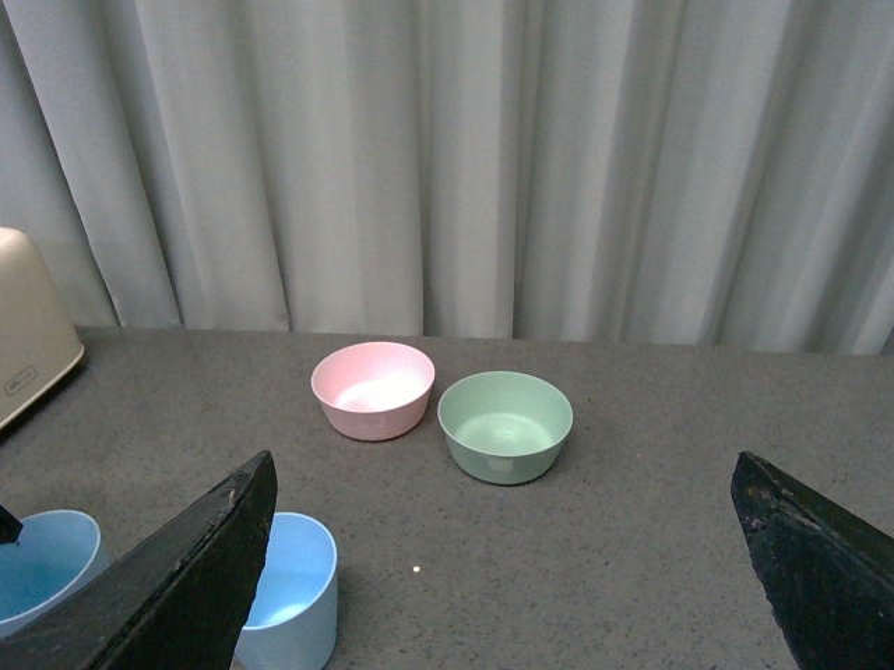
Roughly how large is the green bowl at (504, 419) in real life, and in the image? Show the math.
Real size ≈ 11.5 cm
Opposite edges: (443, 427), (570, 427)
Size in pixels = 570 − 443 = 127 px
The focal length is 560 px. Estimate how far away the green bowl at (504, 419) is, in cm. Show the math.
Depth = focal length × real size ÷ size in pixels = 560 × 11.5 ÷ 127 = 50.7 cm
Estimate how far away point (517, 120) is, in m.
0.58
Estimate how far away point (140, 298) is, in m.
0.70
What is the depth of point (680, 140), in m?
0.61
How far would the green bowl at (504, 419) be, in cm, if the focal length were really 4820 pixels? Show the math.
Depth = focal length × real size ÷ size in pixels = 4820 × 11.5 ÷ 127 = 436.5 cm
